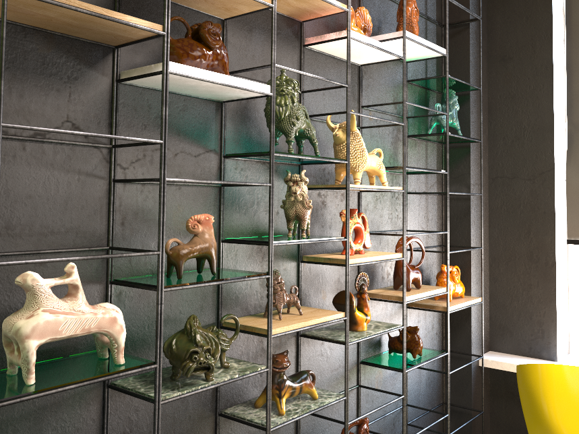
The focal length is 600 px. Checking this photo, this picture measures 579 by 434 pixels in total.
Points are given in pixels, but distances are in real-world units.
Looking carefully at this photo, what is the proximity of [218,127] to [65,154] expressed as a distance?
0.66 meters

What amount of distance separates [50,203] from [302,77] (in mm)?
1350

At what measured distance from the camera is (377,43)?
9.08 feet

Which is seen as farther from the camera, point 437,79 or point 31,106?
point 437,79

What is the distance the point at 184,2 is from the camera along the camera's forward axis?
2164 millimetres

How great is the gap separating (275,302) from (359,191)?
0.95m

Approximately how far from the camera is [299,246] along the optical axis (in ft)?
9.06

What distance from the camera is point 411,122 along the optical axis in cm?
357

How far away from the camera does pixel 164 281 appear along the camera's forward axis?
1.97m

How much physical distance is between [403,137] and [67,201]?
5.58 ft

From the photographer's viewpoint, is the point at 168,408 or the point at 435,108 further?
the point at 435,108

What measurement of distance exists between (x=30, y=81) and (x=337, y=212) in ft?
5.35

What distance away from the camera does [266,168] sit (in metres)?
2.59

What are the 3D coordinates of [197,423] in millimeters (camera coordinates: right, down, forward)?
(-345, 776, 2330)

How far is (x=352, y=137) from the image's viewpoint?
2728 millimetres

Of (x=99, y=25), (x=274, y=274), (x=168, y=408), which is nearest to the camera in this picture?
(x=99, y=25)

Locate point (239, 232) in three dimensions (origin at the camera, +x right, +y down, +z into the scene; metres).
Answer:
(-0.20, 0.06, 2.47)

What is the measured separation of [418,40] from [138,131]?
1696 mm

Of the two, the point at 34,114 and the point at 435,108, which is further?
the point at 435,108

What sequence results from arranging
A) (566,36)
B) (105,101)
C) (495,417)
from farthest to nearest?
(495,417) > (566,36) > (105,101)

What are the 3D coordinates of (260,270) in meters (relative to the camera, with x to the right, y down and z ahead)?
(-0.12, 0.23, 2.57)

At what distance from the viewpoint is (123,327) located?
70.6 inches

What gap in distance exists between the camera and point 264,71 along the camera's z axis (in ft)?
8.40
